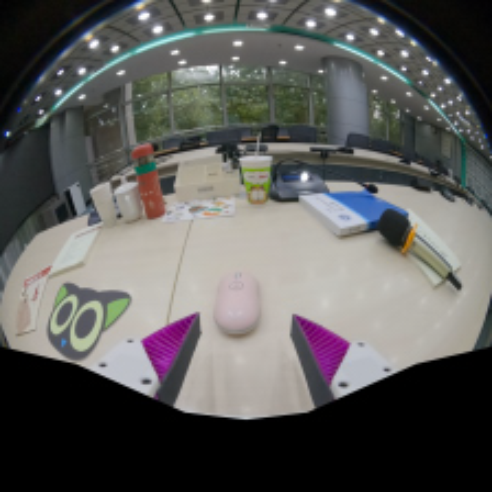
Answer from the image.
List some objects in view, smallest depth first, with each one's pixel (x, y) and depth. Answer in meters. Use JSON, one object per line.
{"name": "pink computer mouse", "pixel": [236, 310], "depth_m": 0.218}
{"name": "blue and white box", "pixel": [345, 214], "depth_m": 0.415}
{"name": "white mug", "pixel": [102, 196], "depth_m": 0.451}
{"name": "white mug", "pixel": [128, 196], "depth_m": 0.463}
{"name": "paper cup with straw", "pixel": [255, 170], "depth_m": 0.464}
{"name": "red bottle", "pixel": [150, 187], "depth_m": 0.475}
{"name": "black microphone", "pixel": [370, 187], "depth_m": 0.509}
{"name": "sticker sheet", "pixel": [225, 207], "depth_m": 0.543}
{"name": "black conference phone", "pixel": [291, 179], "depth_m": 0.581}

